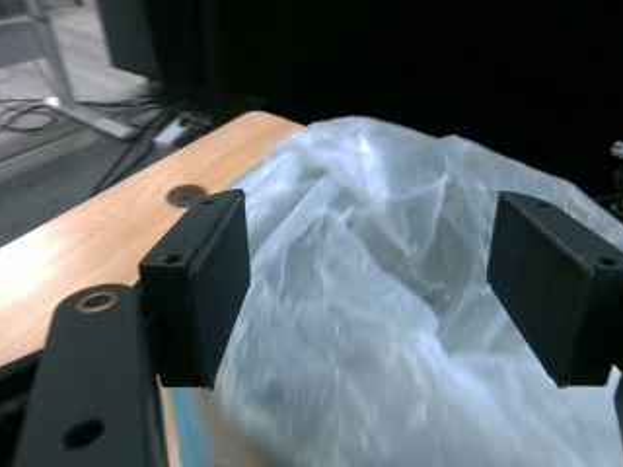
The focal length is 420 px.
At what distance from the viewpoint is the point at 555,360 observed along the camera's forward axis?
0.261 ft

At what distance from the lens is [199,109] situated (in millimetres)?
1956

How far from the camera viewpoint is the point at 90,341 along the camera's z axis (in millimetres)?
65

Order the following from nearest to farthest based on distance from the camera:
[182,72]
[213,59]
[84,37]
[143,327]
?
[143,327] < [213,59] < [182,72] < [84,37]

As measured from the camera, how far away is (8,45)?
165.7cm

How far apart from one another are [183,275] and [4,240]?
1.569m

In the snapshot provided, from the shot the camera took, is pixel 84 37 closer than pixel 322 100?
No

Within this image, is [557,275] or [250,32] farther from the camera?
[250,32]

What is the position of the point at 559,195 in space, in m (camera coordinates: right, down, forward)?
(0.143, -0.022, 0.232)

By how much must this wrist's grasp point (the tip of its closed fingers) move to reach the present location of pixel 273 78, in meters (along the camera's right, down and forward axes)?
(-0.158, -0.598, 1.553)

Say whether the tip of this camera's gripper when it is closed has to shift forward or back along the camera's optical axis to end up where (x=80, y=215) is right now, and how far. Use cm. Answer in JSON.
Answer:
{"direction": "forward", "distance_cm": 38.7}

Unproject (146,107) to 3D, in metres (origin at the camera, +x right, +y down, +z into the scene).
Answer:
(-0.760, -0.585, 2.029)

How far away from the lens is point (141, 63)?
184.4 centimetres

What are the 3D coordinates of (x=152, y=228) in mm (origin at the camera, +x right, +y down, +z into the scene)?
(-175, -5, 484)

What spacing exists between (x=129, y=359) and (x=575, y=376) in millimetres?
78

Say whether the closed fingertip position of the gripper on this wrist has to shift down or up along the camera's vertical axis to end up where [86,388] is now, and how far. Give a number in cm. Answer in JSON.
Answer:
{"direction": "down", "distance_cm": 2.5}

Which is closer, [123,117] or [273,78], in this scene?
[273,78]

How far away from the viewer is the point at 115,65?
2.044m

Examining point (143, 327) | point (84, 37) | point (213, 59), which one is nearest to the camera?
point (143, 327)

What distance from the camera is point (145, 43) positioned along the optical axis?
1.718 metres

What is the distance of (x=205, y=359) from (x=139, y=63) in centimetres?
205.1

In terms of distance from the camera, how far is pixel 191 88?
1.876 metres

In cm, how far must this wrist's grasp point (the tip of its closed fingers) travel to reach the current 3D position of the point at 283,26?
158.3

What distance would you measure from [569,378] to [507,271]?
0.095 ft

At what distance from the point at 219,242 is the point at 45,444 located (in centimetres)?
4.6

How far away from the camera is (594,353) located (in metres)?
0.074

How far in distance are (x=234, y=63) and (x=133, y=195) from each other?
1.235m
